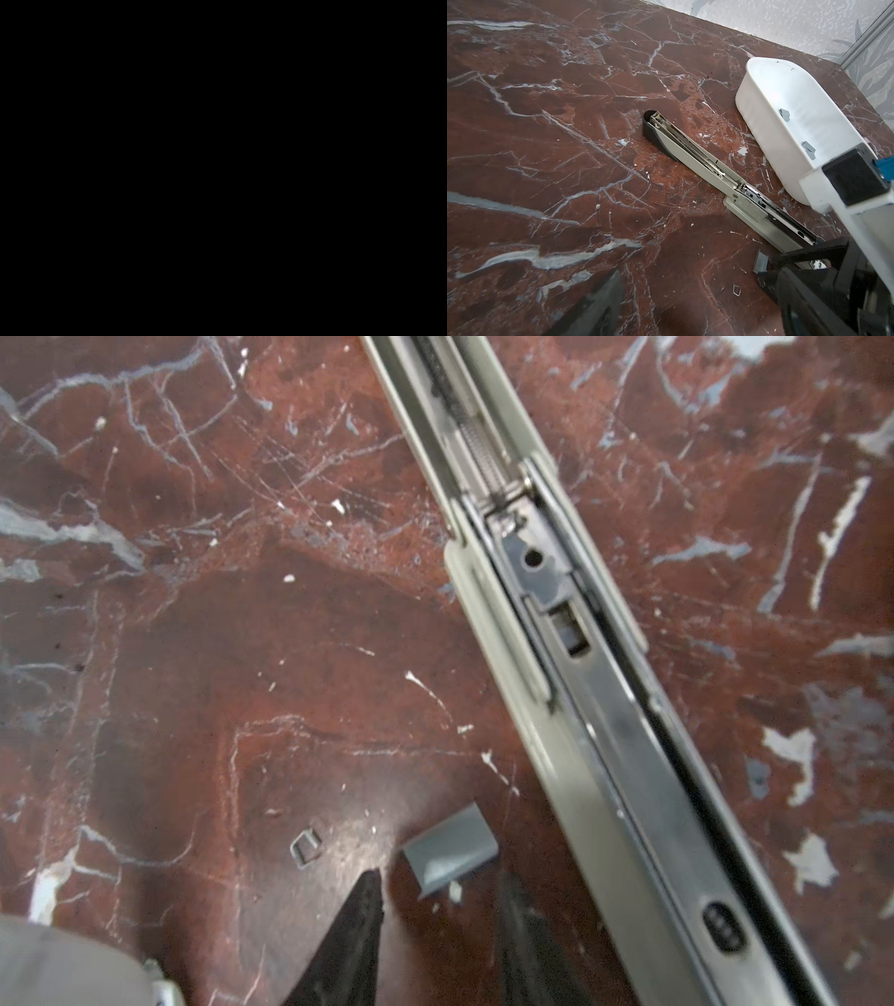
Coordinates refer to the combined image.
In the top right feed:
how much further forward from fingertips to the white tub at (x=757, y=98)
Use cm. Reply in plain English. Looks like 23.7 cm.
What distance along the pointing axis separates the jaws from the single loose staple at (x=737, y=290), in cm? Reply in plain English. Roughly 6.3 cm ahead of the tips.
camera image wise should i go up or down to be aiming at the single loose staple at (x=737, y=290)
Reply in plain English. I'd say down.
How far forward along the gripper's pointing direction does the stapler at (x=710, y=166) sit relative to the gripper's fingertips, in cm? Reply in plain English. 14.5 cm forward.
